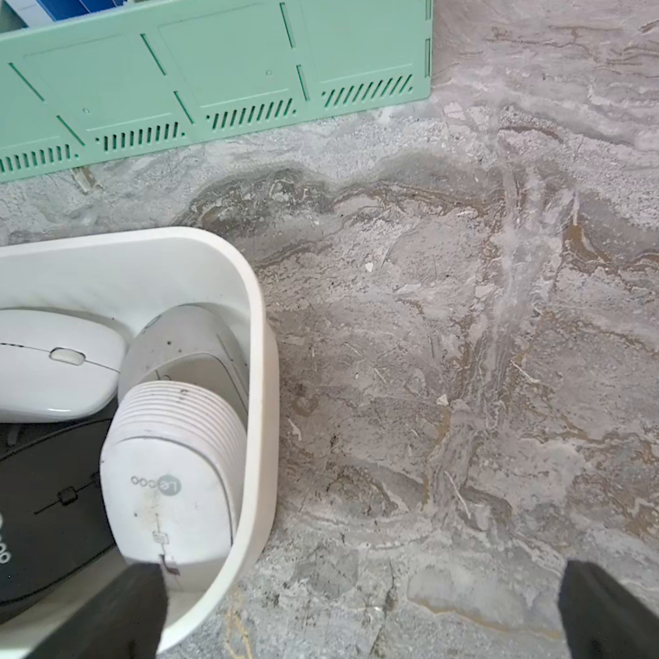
forward reach from the fingertips to the mint file organiser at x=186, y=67	24 centimetres.
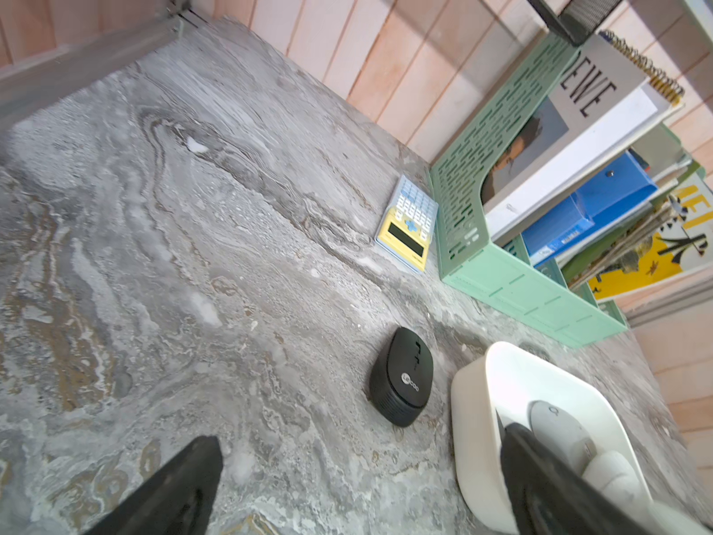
forward reach from the fingertips to the notebook at x=598, y=92	29 centimetres.
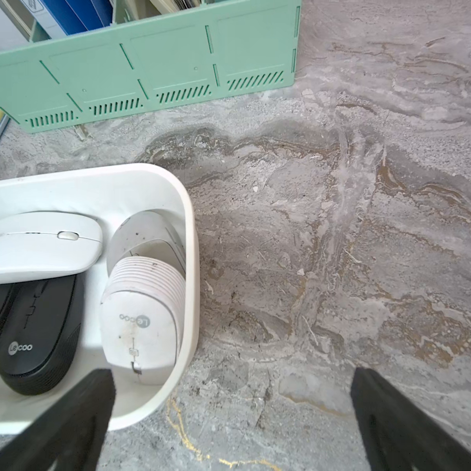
forward reach from the fingertips to the flat white mouse at x=32, y=247	13 centimetres.
